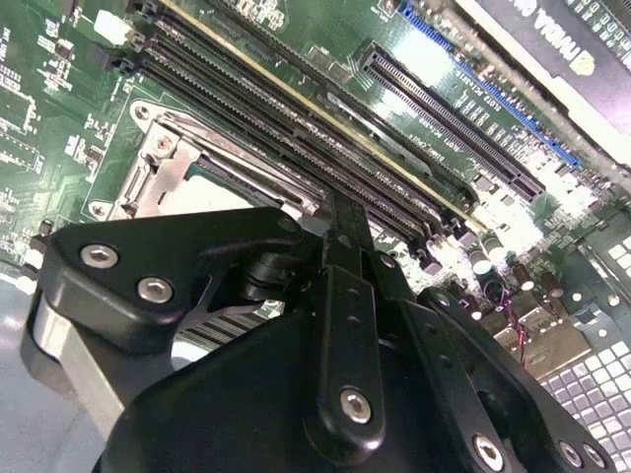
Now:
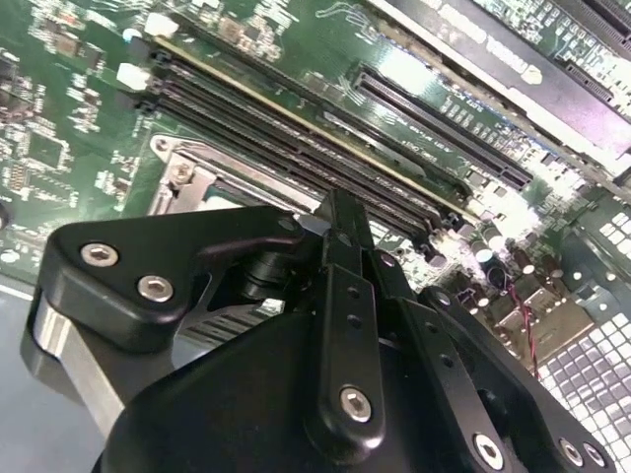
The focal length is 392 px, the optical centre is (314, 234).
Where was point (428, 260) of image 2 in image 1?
[423, 266]
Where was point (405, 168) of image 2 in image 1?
[411, 164]
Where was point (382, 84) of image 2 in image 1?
[394, 67]
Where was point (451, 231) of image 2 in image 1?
[451, 237]
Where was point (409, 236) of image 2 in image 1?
[405, 238]
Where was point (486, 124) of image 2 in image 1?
[502, 125]
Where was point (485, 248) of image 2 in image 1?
[484, 259]
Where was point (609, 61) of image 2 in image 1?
out of view
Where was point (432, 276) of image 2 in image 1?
[424, 283]
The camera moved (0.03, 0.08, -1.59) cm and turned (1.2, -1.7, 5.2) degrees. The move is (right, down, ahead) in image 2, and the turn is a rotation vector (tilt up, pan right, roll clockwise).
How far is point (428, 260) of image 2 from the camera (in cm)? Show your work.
Match in image 1: (423, 266)
Lens distortion: small
Without the rotation = (423, 266) rotated by (-1.2, 1.7, -5.2) degrees = (439, 264)
Parallax in x = 439 - 428 = 11 px
Pixels from centre = 439 - 314 = 125 px
Depth = (focal length * move right - pixels from centre * move ahead) / parallax = (392 * 0.03 - 125 * (-1.59)) / 11 = (11.76 - (-198.75)) / 11 = 210.51 / 11 = 19.1 cm
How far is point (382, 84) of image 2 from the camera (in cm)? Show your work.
Match in image 1: (394, 67)
Lens distortion: small
Without the rotation = (394, 67) rotated by (-1.2, 1.7, -5.2) degrees = (390, 69)
Parallax in y = 69 - 84 = -15 px
Pixels from centre = 69 - 234 = -165 px
Depth = (focal length * move down - pixels from centre * move ahead) / parallax = (392 * 0.08 - (-165) * (-1.59)) / (-15) = (31.36 - 262.35) / (-15) = -230.99 / (-15) = 15.4 cm
